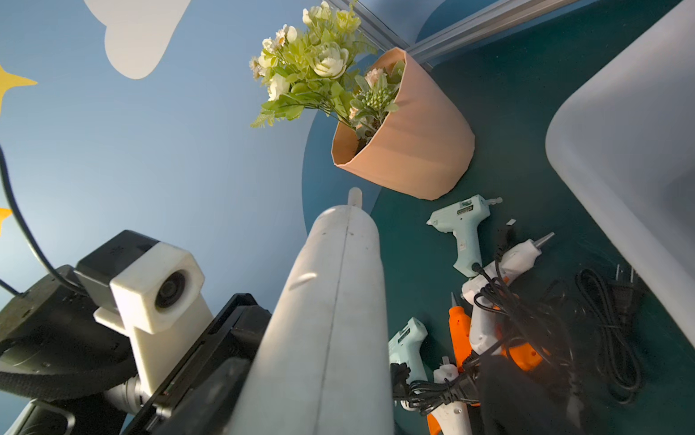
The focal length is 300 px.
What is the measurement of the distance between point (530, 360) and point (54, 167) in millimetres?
774

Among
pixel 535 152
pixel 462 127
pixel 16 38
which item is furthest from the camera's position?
pixel 16 38

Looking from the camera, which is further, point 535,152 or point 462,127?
point 462,127

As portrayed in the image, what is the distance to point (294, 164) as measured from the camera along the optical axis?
2.251 ft

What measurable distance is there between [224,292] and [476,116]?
24.63 inches

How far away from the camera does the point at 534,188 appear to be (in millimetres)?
377

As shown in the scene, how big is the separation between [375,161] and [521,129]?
0.217m

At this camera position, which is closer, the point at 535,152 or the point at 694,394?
the point at 694,394

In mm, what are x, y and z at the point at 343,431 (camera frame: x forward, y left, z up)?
(69, 1, -44)

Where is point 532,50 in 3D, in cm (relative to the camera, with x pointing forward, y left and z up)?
(46.1, -29.4, 24.7)

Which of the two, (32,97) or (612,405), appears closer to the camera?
(612,405)

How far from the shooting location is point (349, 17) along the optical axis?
0.427 metres

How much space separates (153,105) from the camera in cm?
58.0

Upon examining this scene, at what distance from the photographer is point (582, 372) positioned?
26.5cm

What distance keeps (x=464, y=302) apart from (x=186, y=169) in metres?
0.567

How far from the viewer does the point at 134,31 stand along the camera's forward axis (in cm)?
54.6

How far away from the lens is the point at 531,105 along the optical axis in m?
0.425

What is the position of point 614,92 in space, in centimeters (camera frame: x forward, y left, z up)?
(21.8, -20.3, 8.9)

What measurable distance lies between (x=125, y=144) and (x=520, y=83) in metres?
0.705

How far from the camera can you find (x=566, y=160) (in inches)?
8.86

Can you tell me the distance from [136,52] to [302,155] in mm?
346

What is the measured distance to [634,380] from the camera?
0.774 feet

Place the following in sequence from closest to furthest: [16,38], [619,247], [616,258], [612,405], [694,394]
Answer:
1. [619,247]
2. [694,394]
3. [612,405]
4. [616,258]
5. [16,38]
